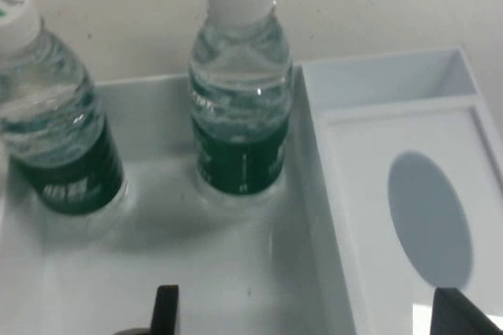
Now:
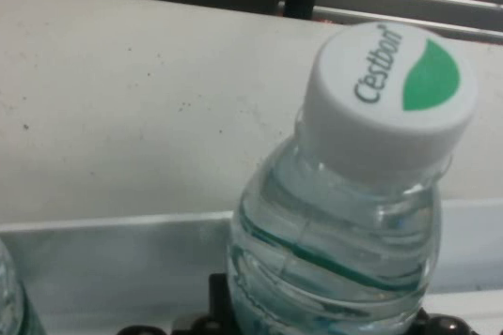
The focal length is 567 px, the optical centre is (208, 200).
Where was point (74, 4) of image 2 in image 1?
out of view
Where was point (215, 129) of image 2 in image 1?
hidden
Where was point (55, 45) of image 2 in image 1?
out of view
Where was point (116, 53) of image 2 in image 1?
out of view
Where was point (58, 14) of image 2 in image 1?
out of view
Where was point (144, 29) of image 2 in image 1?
out of view
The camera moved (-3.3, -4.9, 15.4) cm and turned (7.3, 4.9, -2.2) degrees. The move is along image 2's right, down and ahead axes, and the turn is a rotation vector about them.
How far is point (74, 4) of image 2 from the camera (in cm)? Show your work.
Same point in image 1: out of view, so can't triangulate
Depth: about 40.5 cm
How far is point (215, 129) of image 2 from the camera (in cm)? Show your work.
Same point in image 1: hidden, so can't triangulate
Depth: about 33.6 cm
